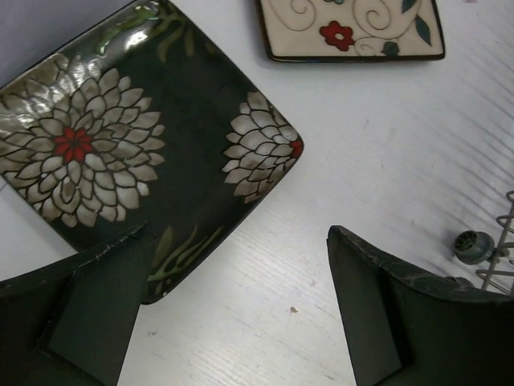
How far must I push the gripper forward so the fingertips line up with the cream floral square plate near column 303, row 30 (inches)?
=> 9.7
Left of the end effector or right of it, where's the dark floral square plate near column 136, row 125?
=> left
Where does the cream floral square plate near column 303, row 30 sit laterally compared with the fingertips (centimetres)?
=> right by 5.7
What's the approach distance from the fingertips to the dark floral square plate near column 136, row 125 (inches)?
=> 5.1
